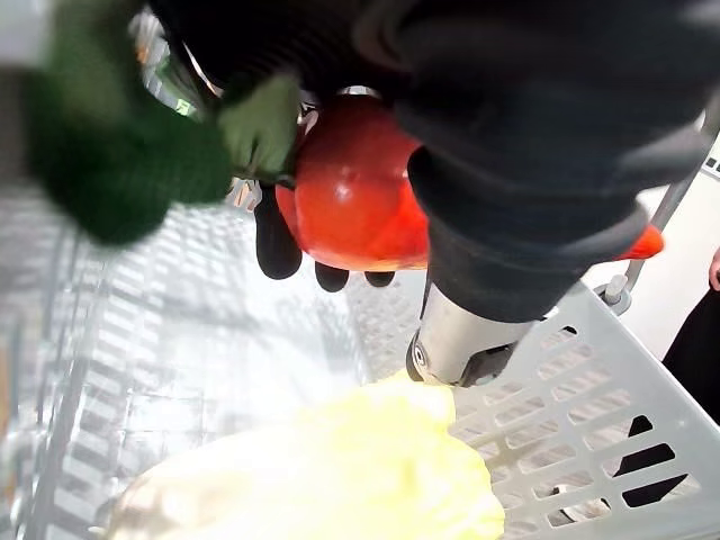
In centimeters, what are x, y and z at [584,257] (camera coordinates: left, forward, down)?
(-4.4, 6.9, -0.5)

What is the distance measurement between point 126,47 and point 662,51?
0.096 m

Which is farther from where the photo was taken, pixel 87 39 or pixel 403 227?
pixel 403 227

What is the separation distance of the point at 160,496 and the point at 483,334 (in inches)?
5.18

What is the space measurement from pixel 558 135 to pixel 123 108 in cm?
8.9

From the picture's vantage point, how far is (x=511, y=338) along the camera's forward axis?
10.7 cm

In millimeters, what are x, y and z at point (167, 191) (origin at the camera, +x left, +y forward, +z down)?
(51, 86, -22)

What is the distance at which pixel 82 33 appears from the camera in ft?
0.218

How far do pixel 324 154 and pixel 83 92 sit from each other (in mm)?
55

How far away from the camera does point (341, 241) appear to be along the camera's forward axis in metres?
0.104

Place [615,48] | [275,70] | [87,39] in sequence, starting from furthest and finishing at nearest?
[275,70]
[87,39]
[615,48]

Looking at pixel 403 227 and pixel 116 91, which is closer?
pixel 116 91

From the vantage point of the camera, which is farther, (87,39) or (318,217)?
(318,217)

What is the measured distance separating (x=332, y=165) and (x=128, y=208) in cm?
5.3

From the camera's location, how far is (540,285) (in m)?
0.082

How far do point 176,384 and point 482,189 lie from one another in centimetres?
28.0

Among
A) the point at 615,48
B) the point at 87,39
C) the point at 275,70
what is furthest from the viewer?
the point at 275,70

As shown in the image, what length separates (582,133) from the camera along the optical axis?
5.1 cm

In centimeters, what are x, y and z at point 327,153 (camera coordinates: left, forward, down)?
(1.2, 10.0, -3.7)

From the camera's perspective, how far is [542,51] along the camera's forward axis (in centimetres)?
4.5

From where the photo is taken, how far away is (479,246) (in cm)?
7.1

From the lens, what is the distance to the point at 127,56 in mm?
73

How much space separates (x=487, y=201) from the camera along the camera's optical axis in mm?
65
